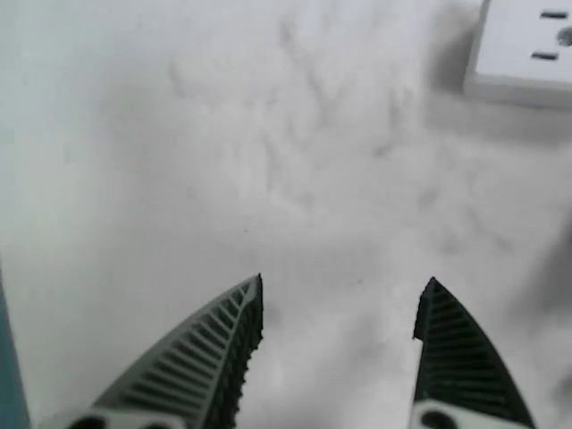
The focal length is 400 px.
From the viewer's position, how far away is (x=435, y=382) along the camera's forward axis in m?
0.090

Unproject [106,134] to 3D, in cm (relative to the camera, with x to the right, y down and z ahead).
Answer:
(-8.1, -3.6, 18.3)

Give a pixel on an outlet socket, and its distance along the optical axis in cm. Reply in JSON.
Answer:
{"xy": [526, 45], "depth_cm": 12.3}

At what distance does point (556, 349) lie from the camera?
5.25 inches

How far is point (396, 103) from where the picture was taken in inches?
5.91

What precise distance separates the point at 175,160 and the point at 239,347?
98 millimetres

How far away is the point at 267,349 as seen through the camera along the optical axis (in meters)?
0.159

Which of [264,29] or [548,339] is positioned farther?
[264,29]

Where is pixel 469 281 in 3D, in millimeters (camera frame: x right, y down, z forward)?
(64, 23, 141)

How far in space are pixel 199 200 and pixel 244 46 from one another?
67 millimetres

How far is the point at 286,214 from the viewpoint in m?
0.159

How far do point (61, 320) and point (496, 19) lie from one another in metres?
0.208

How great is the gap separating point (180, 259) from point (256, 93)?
0.076 metres

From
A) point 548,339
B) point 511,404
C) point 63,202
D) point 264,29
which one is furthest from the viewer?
point 63,202

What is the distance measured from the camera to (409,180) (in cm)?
14.8

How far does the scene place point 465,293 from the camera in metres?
0.141

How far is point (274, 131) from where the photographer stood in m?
0.162

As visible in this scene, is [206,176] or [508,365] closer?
[508,365]
